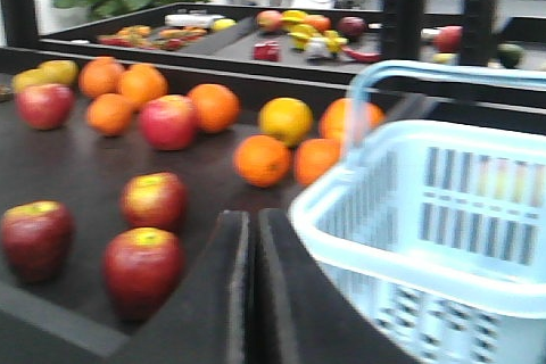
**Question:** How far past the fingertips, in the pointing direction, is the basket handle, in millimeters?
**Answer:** 271 mm

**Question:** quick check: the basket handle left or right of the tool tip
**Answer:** right

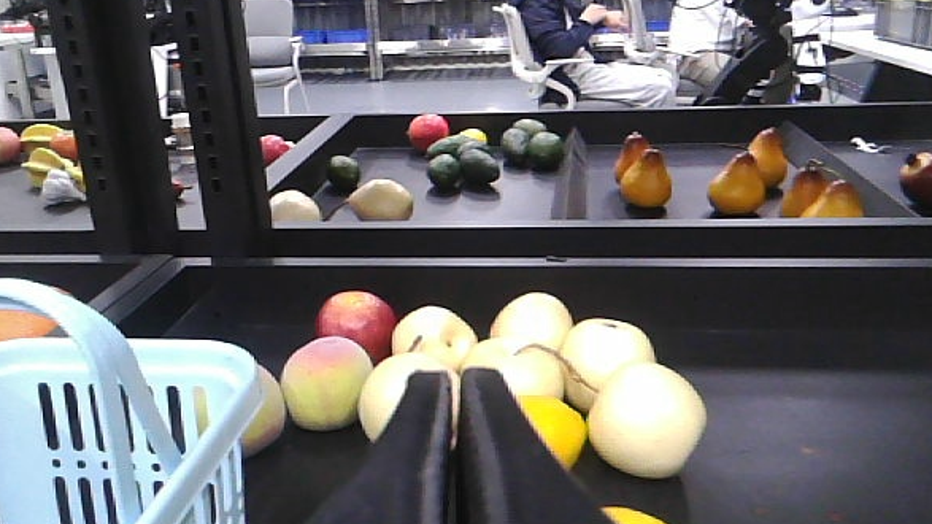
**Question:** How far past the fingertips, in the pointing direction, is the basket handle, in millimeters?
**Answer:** 166 mm

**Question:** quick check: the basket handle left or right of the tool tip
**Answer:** left

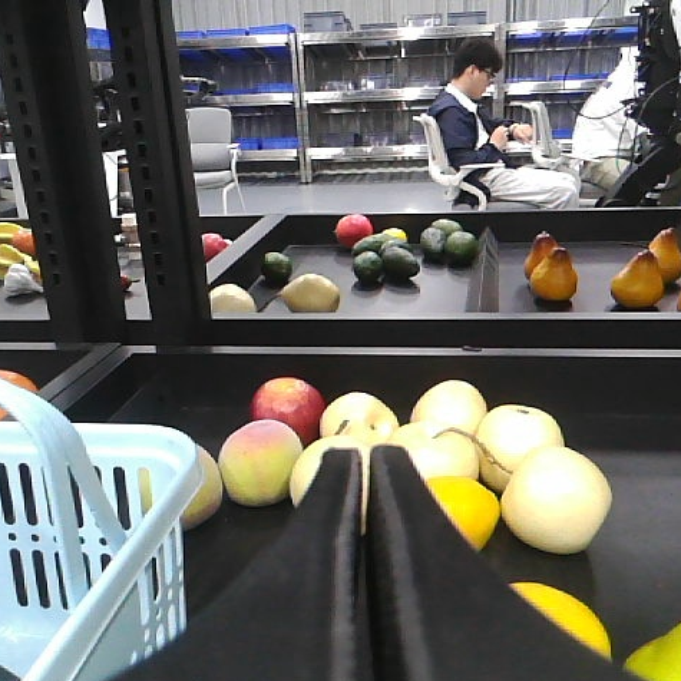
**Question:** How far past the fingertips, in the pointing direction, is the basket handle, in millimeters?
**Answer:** 154 mm

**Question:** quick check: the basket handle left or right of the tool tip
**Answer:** left

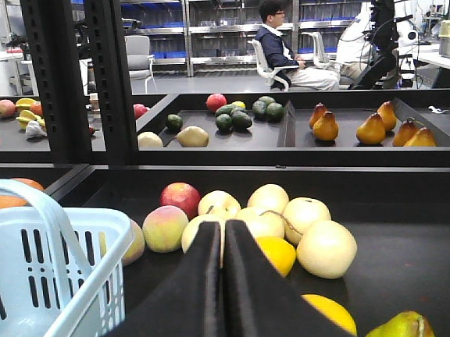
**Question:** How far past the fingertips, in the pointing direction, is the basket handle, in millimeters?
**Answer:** 153 mm

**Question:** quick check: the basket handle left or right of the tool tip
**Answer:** left

